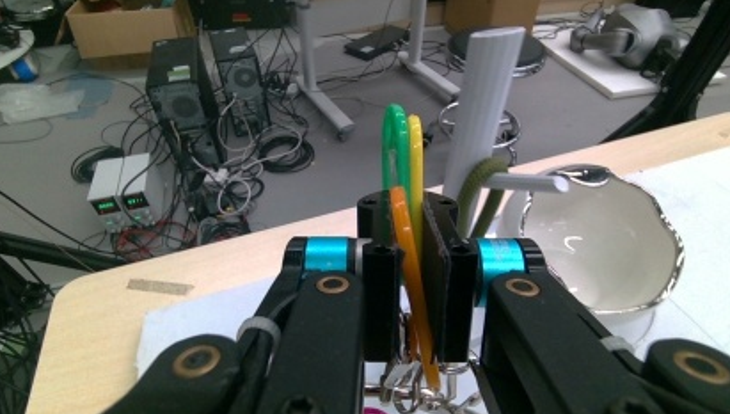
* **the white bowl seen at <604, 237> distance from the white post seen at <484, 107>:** 0.261 meters
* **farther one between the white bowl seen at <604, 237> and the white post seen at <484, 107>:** The white bowl
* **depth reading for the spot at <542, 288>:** 0.069 meters
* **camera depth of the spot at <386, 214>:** 0.102 meters
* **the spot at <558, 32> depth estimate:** 2.432 meters
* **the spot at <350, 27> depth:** 1.741 meters
